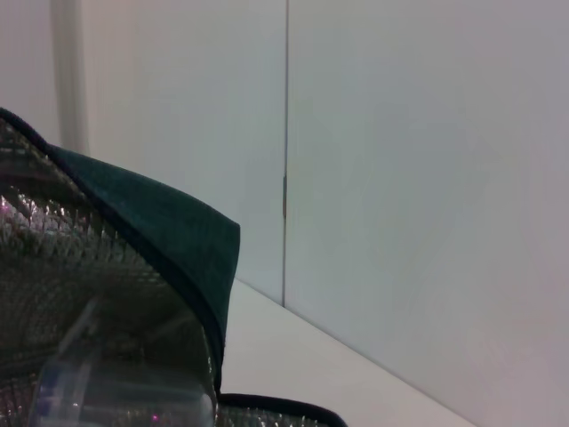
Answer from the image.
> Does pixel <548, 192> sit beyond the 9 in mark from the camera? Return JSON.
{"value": true}
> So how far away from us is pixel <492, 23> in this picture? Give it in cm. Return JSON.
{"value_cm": 32.4}
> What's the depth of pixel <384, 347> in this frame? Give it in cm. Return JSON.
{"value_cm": 47.1}
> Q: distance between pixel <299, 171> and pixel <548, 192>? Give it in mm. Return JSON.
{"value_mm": 253}
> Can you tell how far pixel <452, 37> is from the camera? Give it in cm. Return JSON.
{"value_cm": 34.8}
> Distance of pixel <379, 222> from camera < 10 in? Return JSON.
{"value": false}
